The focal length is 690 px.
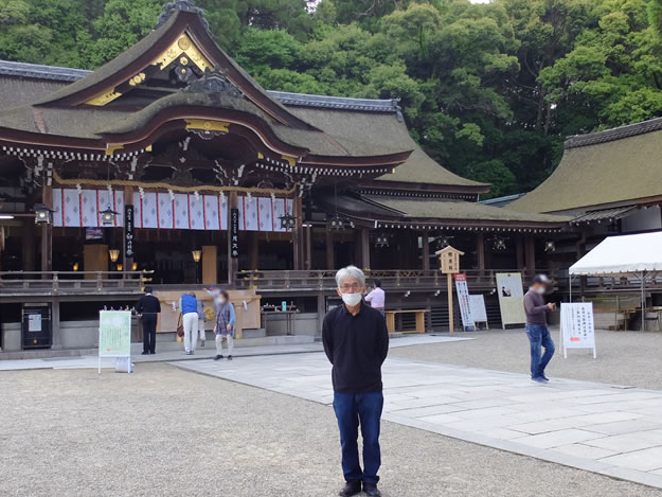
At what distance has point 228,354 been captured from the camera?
588 inches

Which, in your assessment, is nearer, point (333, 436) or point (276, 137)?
point (333, 436)

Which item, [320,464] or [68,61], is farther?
[68,61]

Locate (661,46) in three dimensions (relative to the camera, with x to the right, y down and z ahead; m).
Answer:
(17.67, -10.84, 37.33)

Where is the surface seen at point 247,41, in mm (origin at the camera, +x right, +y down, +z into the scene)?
(-5008, -12332, 40785)

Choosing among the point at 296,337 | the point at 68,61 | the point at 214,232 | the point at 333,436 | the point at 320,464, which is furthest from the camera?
the point at 68,61

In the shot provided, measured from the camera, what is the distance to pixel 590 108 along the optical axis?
4149 cm

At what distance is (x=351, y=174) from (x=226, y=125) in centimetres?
467

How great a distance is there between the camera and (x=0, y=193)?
19914 mm

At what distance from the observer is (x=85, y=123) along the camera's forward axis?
63.4ft

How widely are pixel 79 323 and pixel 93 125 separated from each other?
5810mm

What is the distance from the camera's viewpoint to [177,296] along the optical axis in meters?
18.2

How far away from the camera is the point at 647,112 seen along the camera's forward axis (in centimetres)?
3728

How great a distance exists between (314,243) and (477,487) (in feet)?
68.2

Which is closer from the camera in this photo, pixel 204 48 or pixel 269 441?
pixel 269 441

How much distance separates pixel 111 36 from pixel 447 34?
62.7ft

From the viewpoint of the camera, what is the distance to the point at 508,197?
123 feet

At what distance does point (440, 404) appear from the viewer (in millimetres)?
8375

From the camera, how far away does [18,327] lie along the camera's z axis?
16664mm

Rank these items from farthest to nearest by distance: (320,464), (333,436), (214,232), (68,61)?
(68,61) → (214,232) → (333,436) → (320,464)

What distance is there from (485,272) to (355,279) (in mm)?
21108

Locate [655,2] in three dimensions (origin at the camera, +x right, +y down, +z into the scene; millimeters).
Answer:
(8837, -6710, 19021)

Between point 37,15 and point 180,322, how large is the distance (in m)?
28.1
